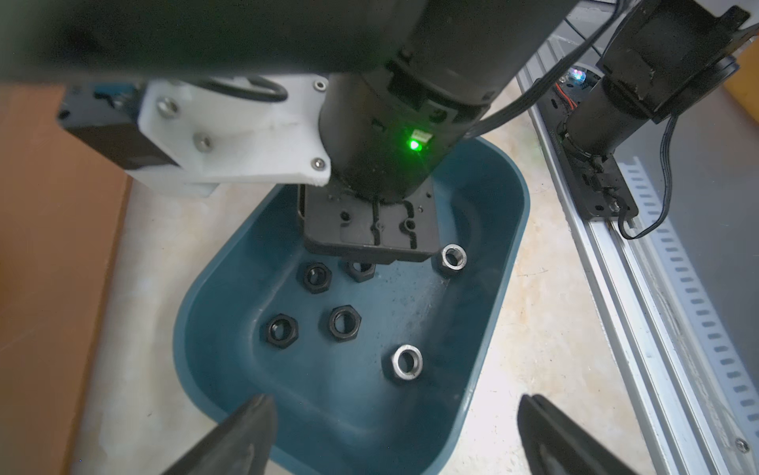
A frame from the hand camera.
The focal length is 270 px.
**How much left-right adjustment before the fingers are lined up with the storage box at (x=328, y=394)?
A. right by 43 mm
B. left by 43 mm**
B.

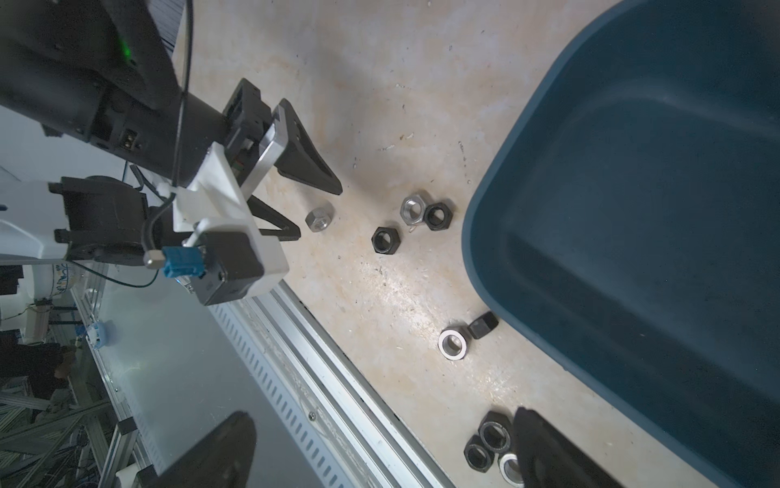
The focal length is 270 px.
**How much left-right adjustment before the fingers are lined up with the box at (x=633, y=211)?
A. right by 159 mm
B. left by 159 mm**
A.

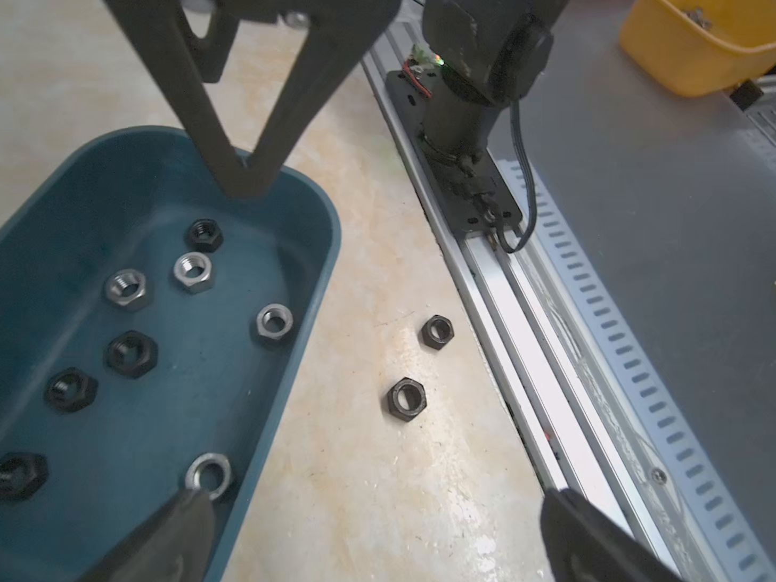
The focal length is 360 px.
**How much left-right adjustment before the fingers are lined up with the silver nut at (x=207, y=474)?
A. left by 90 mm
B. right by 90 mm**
A.

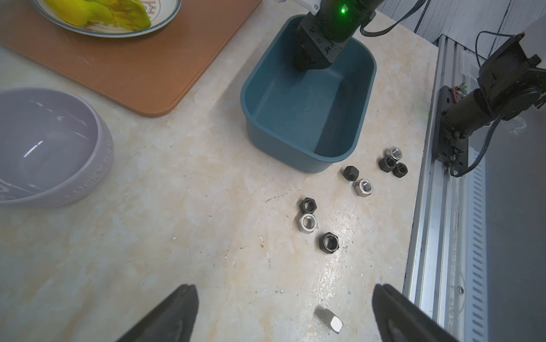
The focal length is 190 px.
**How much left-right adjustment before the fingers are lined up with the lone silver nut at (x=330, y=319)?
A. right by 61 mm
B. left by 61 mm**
A.

